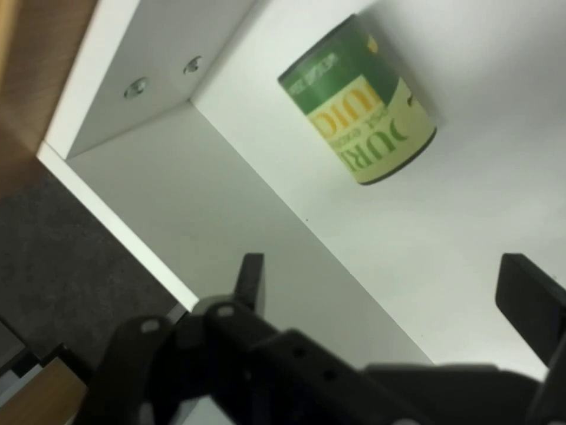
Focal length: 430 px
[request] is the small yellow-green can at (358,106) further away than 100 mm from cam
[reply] yes
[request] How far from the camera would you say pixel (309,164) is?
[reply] Maybe 255 mm.
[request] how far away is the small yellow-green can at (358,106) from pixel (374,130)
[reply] My estimate is 11 mm.
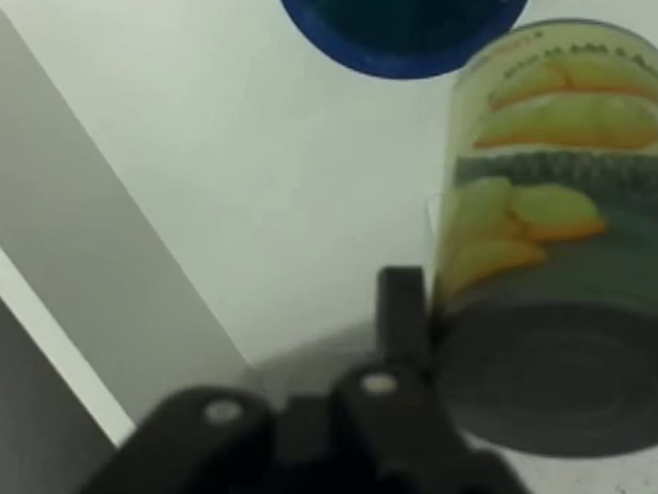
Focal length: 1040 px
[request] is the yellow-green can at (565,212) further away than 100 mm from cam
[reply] yes
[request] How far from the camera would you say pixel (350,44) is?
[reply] Maybe 315 mm.
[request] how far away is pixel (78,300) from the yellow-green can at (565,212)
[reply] My estimate is 283 mm.
